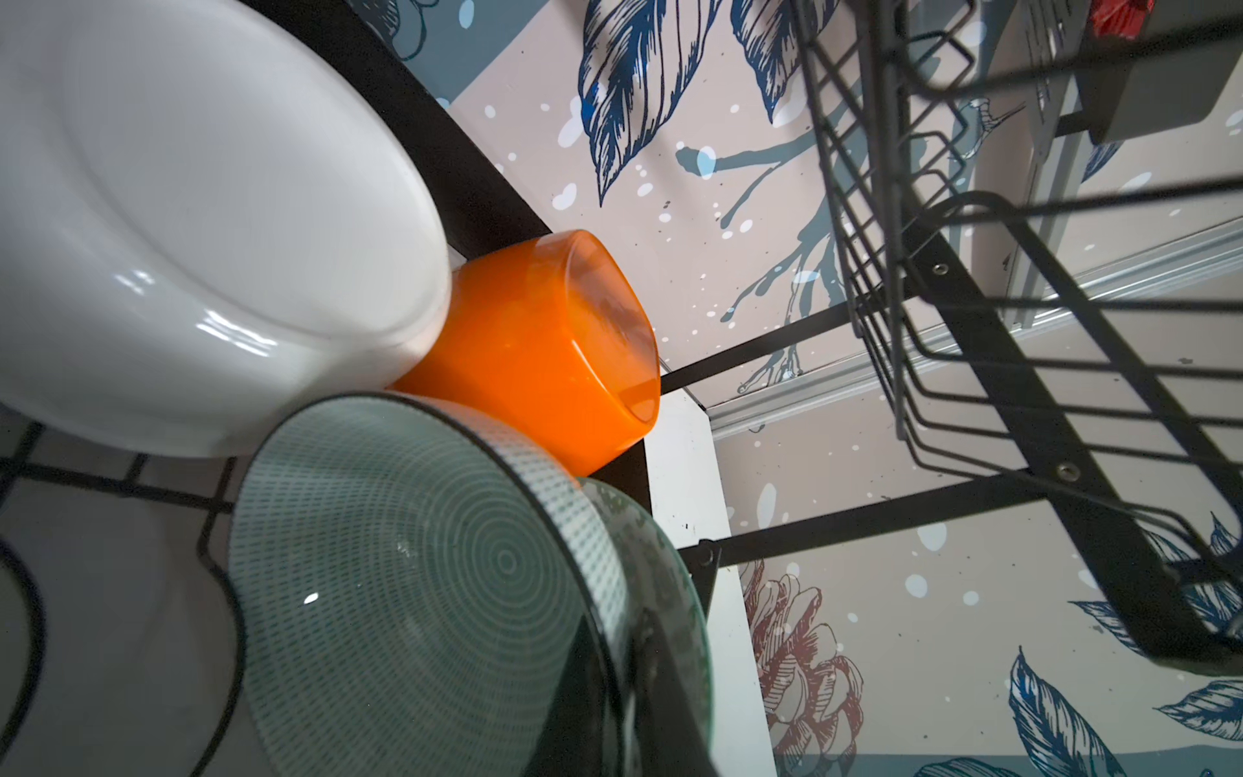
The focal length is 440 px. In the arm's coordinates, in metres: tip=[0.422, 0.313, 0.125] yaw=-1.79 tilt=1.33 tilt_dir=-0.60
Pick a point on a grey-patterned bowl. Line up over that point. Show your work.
Grey-patterned bowl: pixel (412, 527)
Spot straight below the gripper: (392, 660)
Error right in the image: about -0.014 m (as if seen from straight overhead; perspective puts the point's pixel right of the landing spot)
Error up in the image: about 0.030 m
Image right, in the arm's axes = (cos(yaw), sin(yaw)) = (cos(-1.79), sin(-1.79)) = (-0.217, -0.976)
Image up, in the arm's axes = (-sin(yaw), cos(yaw)) = (0.976, -0.217)
Move = error right * image right + error up * image up = -0.014 * (-0.217, -0.976) + 0.030 * (0.976, -0.217) = (0.032, 0.007) m
Goal = tip + move = (0.422, 0.313) + (0.032, 0.007) = (0.454, 0.320) m
Length of the move = sqrt(0.032^2 + 0.007^2) = 0.033 m
Lined up to begin with (within 0.02 m)? 0.033 >= 0.02, so no
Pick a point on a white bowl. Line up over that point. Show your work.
White bowl: pixel (226, 254)
Spot straight below the gripper: (392, 660)
Error right in the image: about -0.084 m
Error up in the image: about 0.059 m
Image right, in the arm's axes = (cos(yaw), sin(yaw)) = (cos(-1.79), sin(-1.79)) = (-0.217, -0.976)
Image up, in the arm's axes = (-sin(yaw), cos(yaw)) = (0.976, -0.217)
Move = error right * image right + error up * image up = -0.084 * (-0.217, -0.976) + 0.059 * (0.976, -0.217) = (0.076, 0.069) m
Goal = tip + move = (0.422, 0.313) + (0.076, 0.069) = (0.498, 0.382) m
Length of the move = sqrt(0.076^2 + 0.069^2) = 0.103 m
Lined up to begin with (within 0.02 m)? 0.103 >= 0.02, so no
